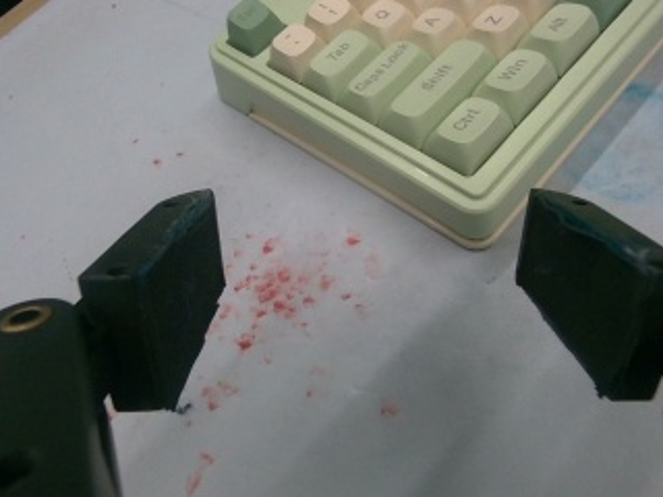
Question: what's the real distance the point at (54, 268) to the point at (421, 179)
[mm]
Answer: 160 millimetres

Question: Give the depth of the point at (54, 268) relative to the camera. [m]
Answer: 0.196 metres

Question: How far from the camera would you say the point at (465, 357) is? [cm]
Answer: 12.7 centimetres

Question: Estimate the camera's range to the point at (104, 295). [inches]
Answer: 2.9 inches

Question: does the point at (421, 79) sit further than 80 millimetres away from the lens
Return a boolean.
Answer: True

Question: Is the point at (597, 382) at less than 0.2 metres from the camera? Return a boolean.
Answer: True

